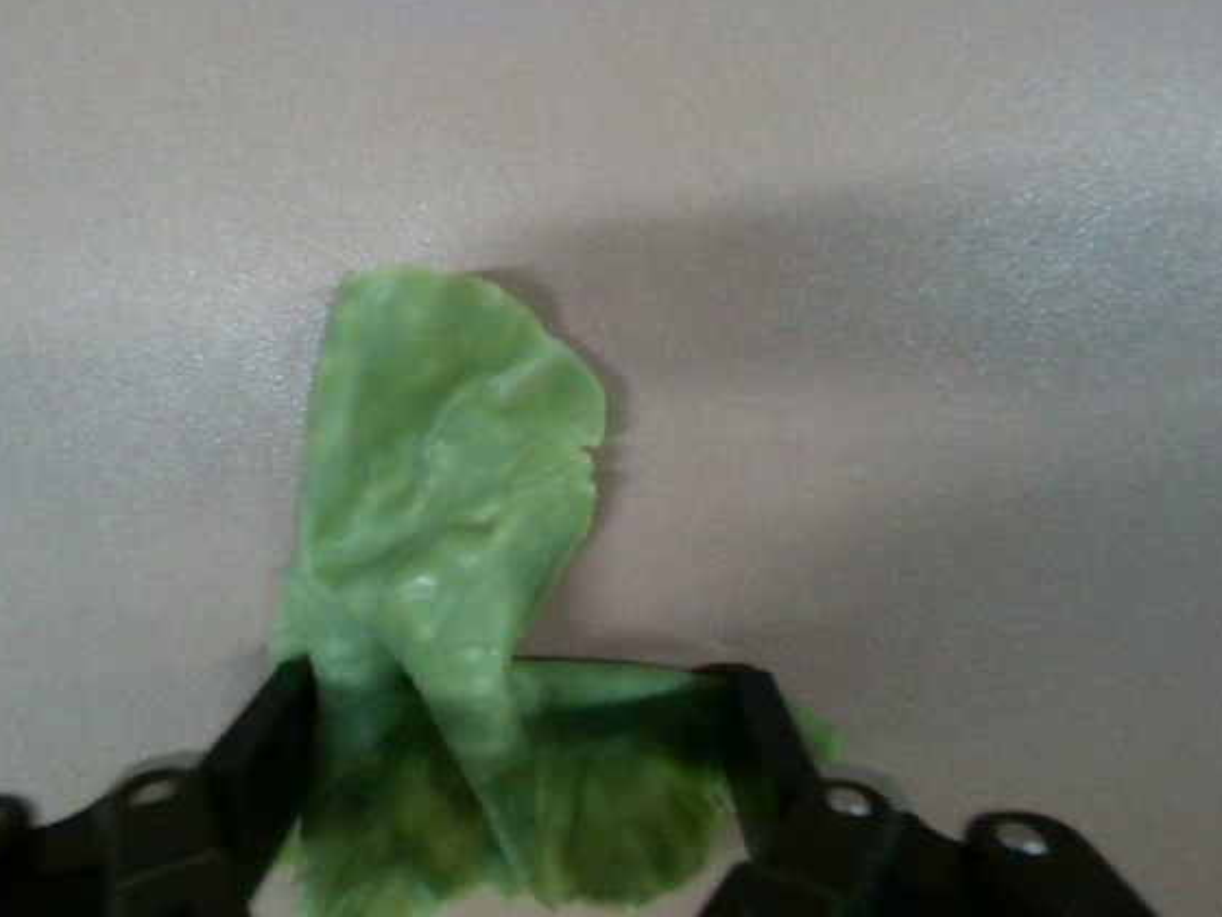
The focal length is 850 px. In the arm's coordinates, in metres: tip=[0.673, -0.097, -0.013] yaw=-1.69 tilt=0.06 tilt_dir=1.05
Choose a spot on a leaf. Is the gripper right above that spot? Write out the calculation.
Leaf: pixel (452, 527)
Spot straight below the gripper: (523, 722)
Gap right in the image: about -0.006 m
Gap up in the image: about 0.046 m
Image right, in the arm's axes = (cos(yaw), sin(yaw)) = (cos(-1.69), sin(-1.69)) = (-0.119, -0.993)
Image up, in the arm's axes = (-sin(yaw), cos(yaw)) = (0.993, -0.119)
Move = gap right * image right + gap up * image up = -0.006 * (-0.119, -0.993) + 0.046 * (0.993, -0.119) = (0.046, 0.000) m
Target = tip + move = (0.673, -0.097) + (0.046, 0.000) = (0.719, -0.097) m
Length of the move = sqrt(0.046^2 + 0.000^2) = 0.046 m
Lined up (within 0.02 m)? 0.046 >= 0.02, so no
